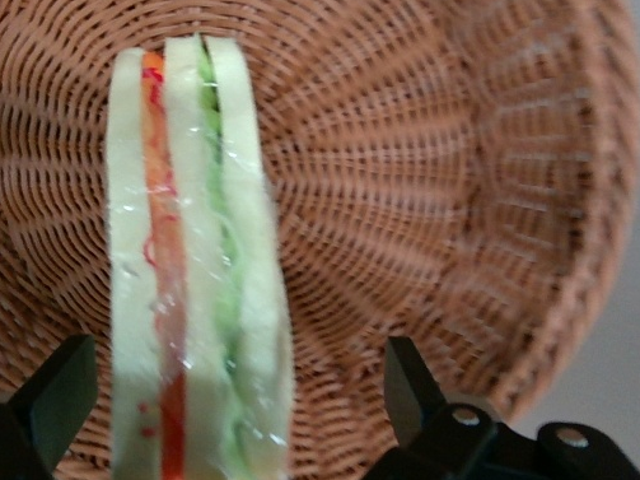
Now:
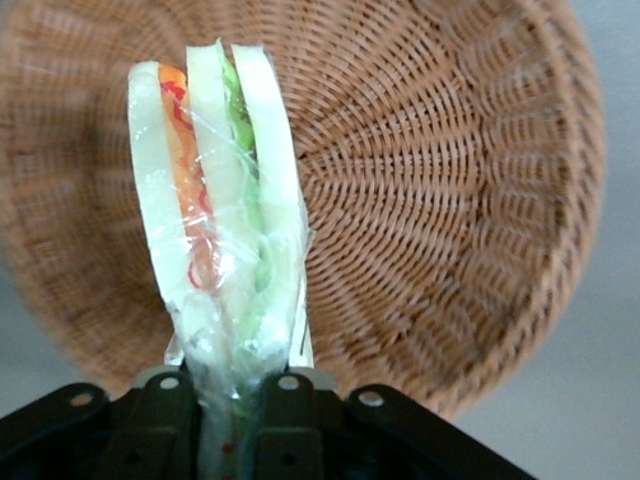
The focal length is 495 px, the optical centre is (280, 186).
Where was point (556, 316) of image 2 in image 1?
[563, 364]
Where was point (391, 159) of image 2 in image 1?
[360, 154]
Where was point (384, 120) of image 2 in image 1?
[354, 103]
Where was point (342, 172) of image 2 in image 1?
[299, 168]
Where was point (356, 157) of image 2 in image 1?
[316, 150]
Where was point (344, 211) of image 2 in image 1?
[300, 218]
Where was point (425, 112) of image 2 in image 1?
[406, 96]
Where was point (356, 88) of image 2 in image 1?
[319, 60]
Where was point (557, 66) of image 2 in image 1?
[587, 36]
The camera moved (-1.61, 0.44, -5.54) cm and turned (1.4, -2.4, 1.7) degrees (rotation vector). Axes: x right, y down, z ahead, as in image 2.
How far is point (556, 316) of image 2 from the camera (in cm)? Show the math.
Same point in image 1: (563, 364)
Lens distortion: small
Corrected for the turn = (563, 364) rotated by (-1.4, 2.4, -1.7) degrees = (600, 373)
Parallax in y = 373 − 316 = 57 px
Pixels from centre = 373 − 186 = 187 px
Depth = (focal length × move down − pixels from centre × move ahead) / parallax = (495 × 0.44 − 187 × (-5.54)) / 57 = (217.8 − (-1035.98)) / 57 = 1253.78 / 57 = 22.0 cm
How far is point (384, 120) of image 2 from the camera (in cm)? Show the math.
Same point in image 1: (354, 103)
Lens distortion: small
Corrected for the turn = (354, 103) rotated by (-1.4, 2.4, -1.7) degrees = (373, 112)
Parallax in x = 373 − 384 = -11 px
Pixels from centre = 373 − 280 = 93 px
Depth = (focal length × move right − pixels from centre × move ahead) / parallax = (495 × (-1.61) − 93 × (-5.54)) / (-11) = (-796.95 − (-515.22)) / (-11) = -281.73 / (-11) = 25.6 cm
